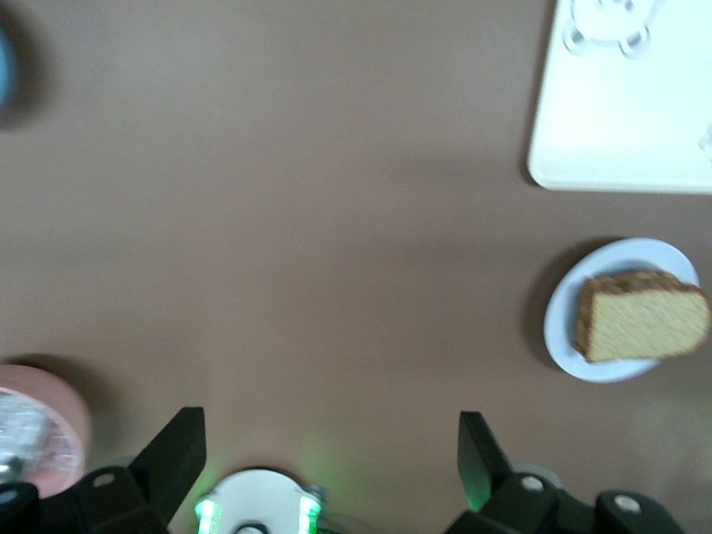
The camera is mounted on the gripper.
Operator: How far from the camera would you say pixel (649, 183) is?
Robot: Looking through the camera, pixel (649, 183) is about 55.7 centimetres away.
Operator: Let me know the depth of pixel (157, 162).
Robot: From where the picture was taken, pixel (157, 162) is about 48.7 centimetres away.
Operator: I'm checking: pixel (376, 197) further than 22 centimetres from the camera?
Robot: yep
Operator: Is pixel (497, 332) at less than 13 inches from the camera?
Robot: nope
